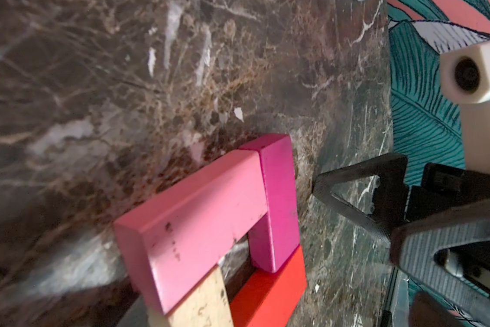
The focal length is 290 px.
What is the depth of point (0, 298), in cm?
6.8
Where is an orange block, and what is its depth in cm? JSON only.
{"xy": [262, 305], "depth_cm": 13.5}
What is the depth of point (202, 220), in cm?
10.2
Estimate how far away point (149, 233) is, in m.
0.08
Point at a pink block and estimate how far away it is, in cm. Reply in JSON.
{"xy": [182, 230], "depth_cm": 9.4}
